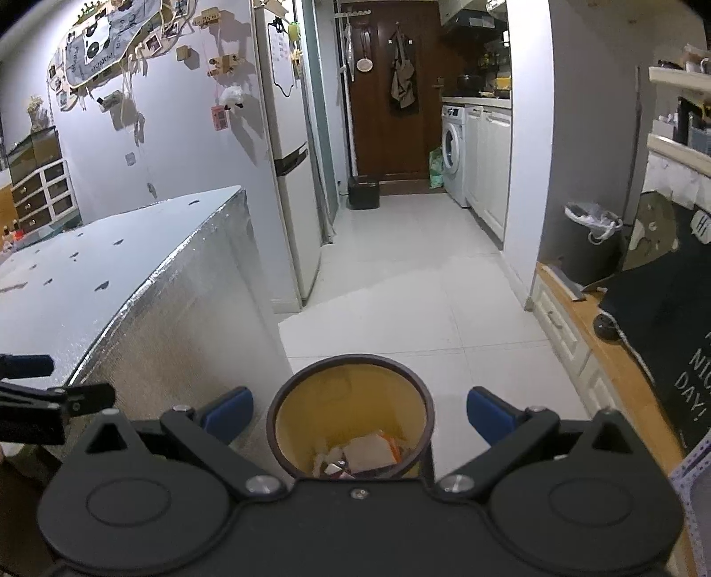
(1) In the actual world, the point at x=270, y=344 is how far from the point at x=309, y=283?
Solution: 94.2 centimetres
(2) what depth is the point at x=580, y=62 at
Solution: 75.0 centimetres
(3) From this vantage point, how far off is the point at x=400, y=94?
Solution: 265.1 centimetres
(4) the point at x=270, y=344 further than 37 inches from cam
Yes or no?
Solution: no
